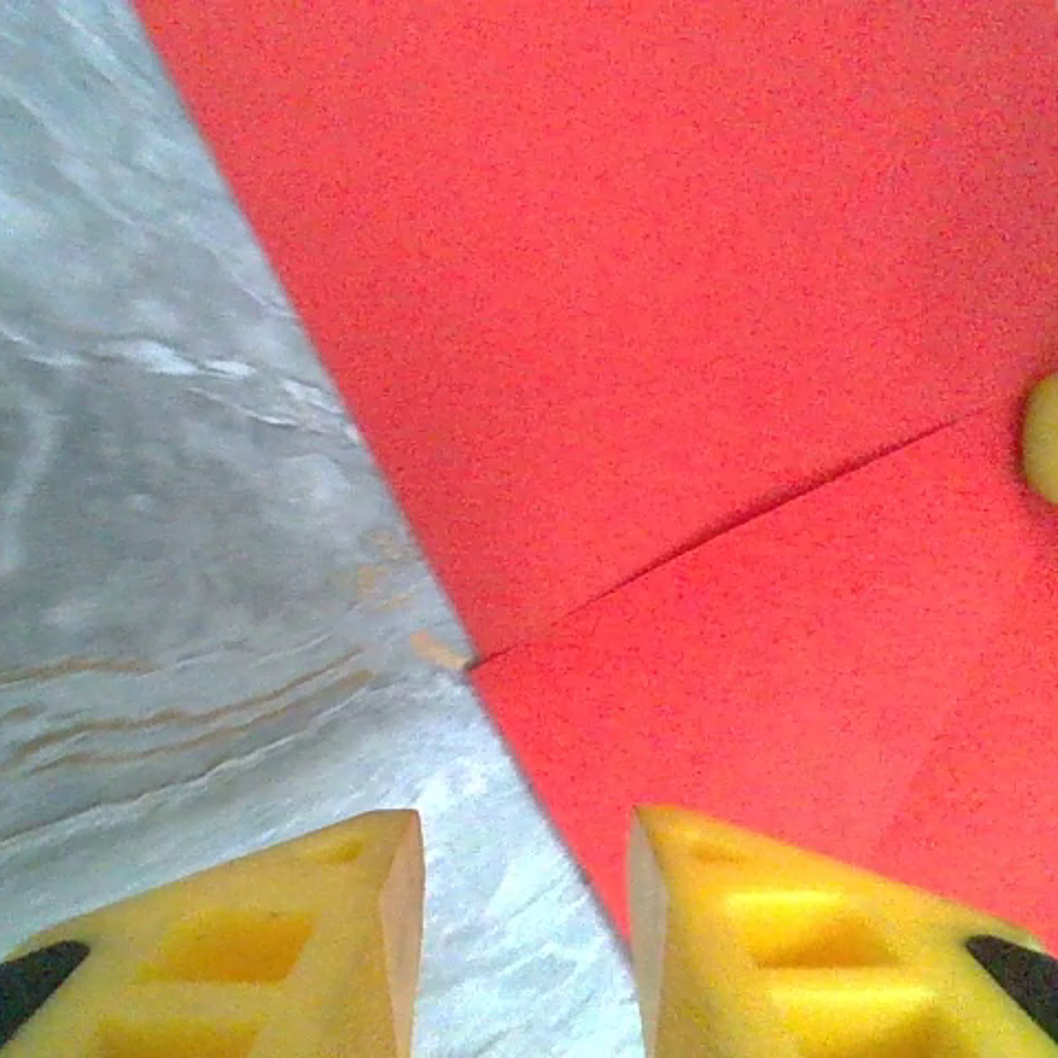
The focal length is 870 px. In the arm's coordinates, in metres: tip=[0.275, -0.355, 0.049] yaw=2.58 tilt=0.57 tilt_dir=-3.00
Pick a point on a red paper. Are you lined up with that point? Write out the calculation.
Red paper: at (633, 265)
Going straight down, the gripper lands at: (421, 762)
Error right in the picture ≈ 0.026 m
Error up in the picture ≈ 0.068 m
Picture right, in the arm's axes = (cos(yaw), sin(yaw)) = (cos(2.58), sin(2.58)) = (-0.846, 0.533)
Picture up, in the arm's axes = (-sin(yaw), cos(yaw)) = (-0.533, -0.846)
Move = error right × picture right + error up × picture up = 0.026 × (-0.846, 0.533) + 0.068 × (-0.533, -0.846) = (-0.058, -0.044) m
New position = tip + move = (0.275, -0.355) + (-0.058, -0.044) = (0.217, -0.399) m
Length of the move = √((-0.058)² + (-0.044)²) = 0.073 m
Lined up (within 0.02 m)? 0.073 ≥ 0.02, so no
